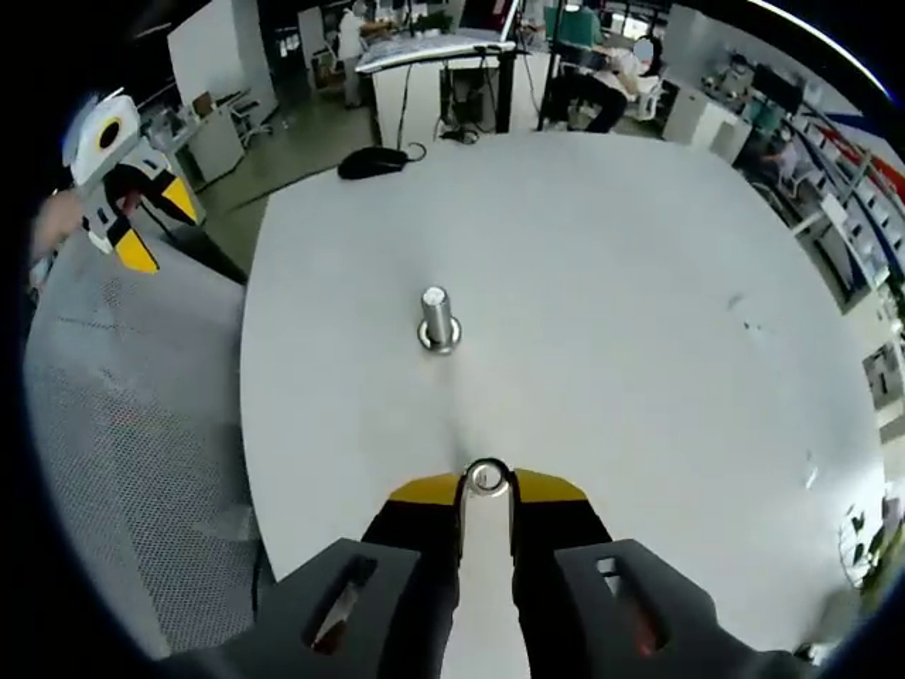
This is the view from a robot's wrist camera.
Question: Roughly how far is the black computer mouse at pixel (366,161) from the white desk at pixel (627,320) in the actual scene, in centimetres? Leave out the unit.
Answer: 40.7

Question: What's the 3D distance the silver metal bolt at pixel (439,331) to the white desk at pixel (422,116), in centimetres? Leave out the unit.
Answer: 202.0

